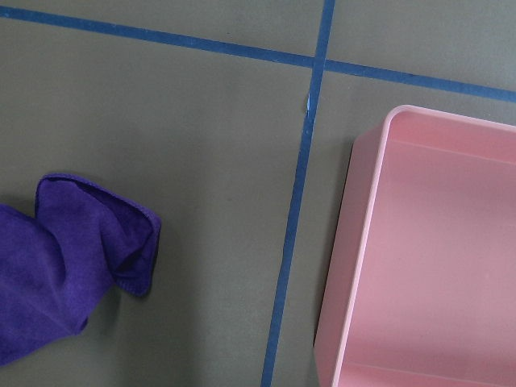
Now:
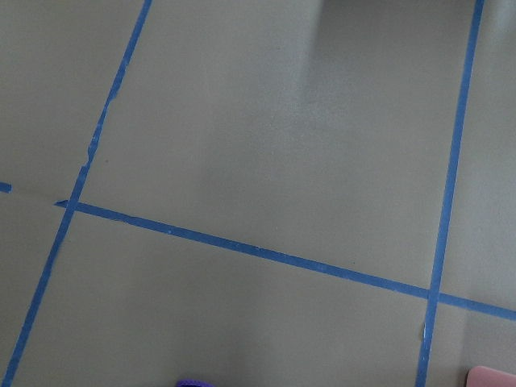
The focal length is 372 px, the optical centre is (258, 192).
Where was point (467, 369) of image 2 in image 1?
[353, 138]
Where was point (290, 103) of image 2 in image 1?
out of view
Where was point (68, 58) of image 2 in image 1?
out of view
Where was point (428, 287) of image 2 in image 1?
[313, 54]
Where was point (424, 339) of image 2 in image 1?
[308, 110]
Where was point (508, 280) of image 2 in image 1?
[404, 40]
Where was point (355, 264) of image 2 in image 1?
[230, 34]
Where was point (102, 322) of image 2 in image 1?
out of view
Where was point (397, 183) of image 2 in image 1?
out of view
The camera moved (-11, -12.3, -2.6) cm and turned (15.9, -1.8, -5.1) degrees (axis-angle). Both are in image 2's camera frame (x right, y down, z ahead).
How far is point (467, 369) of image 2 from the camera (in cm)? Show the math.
Match in image 1: (353, 138)
Lens distortion: small
Corrected for the turn = (353, 138) rotated by (-15.9, 1.8, 5.1) degrees = (366, 251)
Disparity in y = 251 − 369 = -118 px
Pixels from centre = 251 − 192 = 59 px
Depth = (focal length × move down − pixels from centre × move ahead) / disparity = (372 × (-12.3) − 59 × (-2.6)) / (-118) = (-4575.6 − (-153.4)) / (-118) = -4422.2 / (-118) = 37.5 cm
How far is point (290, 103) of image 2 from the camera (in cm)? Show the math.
Match in image 1: out of view, so can't triangulate
Depth ≈ 43.2 cm
